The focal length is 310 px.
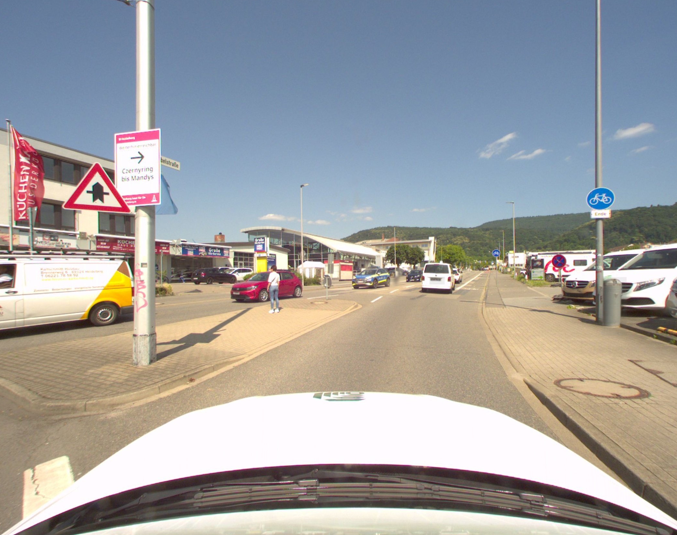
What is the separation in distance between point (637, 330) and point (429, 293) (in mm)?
12854

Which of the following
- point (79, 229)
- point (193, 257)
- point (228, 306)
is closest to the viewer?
point (228, 306)

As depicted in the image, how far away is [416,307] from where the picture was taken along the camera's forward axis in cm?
1250

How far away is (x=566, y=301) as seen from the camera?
12801 mm

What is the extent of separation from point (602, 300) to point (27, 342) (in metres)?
13.9

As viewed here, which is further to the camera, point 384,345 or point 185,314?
point 185,314

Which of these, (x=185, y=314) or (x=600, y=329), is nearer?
(x=600, y=329)

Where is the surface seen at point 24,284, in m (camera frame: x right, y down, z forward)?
(-7.64, 0.42, 7.51)

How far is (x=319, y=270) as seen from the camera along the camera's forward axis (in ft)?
160

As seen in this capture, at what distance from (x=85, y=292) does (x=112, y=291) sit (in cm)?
64

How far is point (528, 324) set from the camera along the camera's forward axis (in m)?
8.53

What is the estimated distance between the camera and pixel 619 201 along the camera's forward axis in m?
8.39

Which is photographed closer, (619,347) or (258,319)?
(619,347)

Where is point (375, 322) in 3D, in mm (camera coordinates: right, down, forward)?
(1074, 1601, 9213)

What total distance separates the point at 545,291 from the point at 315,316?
15640 mm

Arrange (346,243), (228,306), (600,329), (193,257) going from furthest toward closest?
(346,243) > (193,257) > (228,306) > (600,329)

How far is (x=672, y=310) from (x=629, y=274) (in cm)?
251

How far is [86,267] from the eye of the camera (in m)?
8.58

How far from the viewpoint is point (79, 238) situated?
2484 centimetres

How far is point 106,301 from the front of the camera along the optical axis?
355 inches

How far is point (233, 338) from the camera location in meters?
7.19

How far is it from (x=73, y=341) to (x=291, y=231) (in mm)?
53524

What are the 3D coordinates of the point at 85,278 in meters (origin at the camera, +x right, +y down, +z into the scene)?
(-6.97, 0.29, 8.53)
